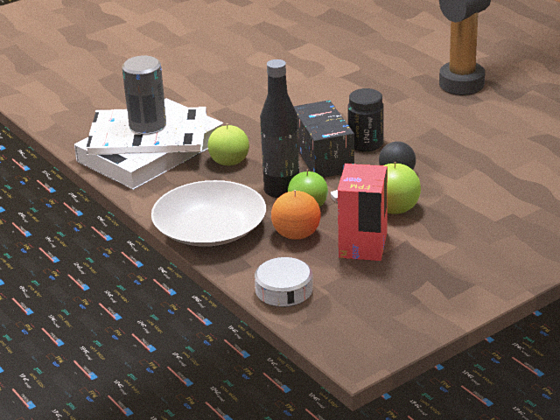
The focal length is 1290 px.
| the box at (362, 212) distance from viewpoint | 6.3 feet |
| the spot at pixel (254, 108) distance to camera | 7.9 feet |
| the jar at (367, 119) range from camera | 7.2 feet |
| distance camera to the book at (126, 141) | 7.2 feet |
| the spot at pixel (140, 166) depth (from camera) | 7.1 feet |
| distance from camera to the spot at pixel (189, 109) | 7.5 feet |
